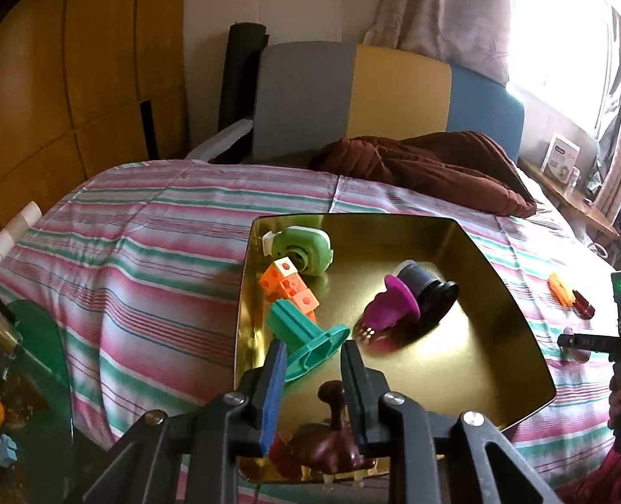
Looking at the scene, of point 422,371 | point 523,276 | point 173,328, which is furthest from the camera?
point 523,276

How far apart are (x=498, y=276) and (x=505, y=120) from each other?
1.00m

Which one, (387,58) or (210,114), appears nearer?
(387,58)

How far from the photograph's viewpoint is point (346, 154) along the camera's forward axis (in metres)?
0.52

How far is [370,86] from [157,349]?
103.2 cm

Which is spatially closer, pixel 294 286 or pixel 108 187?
pixel 294 286

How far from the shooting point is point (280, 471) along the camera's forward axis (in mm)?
129

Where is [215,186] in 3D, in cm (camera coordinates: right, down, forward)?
(-18.4, -13.0, 49.1)

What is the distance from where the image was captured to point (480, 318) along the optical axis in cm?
27.3

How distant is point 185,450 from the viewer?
57mm

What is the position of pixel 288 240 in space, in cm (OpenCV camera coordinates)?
(-2.4, -1.3, 29.0)

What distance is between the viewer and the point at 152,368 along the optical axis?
212 millimetres

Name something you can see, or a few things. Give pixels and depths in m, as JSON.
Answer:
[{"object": "gold tray", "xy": [471, 364], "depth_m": 0.229}]

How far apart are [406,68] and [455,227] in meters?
0.83

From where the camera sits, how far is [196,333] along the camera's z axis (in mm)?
251

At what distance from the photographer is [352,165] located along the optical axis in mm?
531

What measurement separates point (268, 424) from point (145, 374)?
8.35 inches

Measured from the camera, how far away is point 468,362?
23.2 centimetres
